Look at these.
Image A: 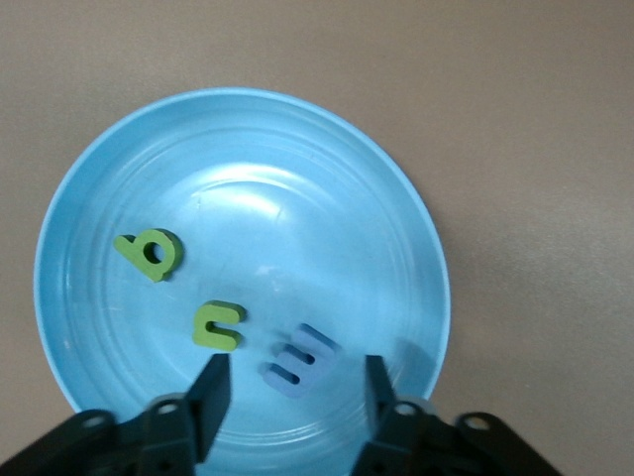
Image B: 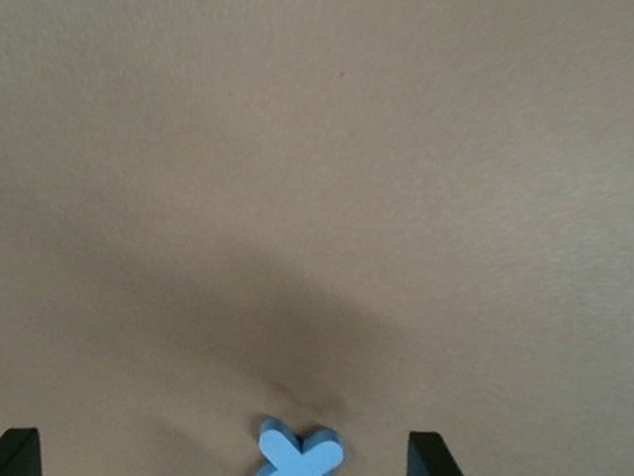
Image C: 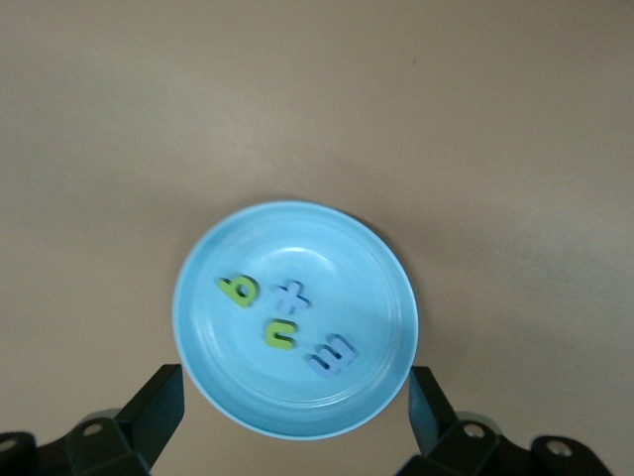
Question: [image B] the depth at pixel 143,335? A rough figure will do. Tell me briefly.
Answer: The depth is 179mm.

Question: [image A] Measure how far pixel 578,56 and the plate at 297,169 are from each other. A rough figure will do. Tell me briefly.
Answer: Approximately 138mm.

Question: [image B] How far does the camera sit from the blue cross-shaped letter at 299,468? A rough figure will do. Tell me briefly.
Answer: I'd estimate 179mm.

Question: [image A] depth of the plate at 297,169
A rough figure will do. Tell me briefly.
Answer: Somewhere near 181mm.

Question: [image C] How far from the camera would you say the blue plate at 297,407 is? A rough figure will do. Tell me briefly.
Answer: Somewhere near 330mm.

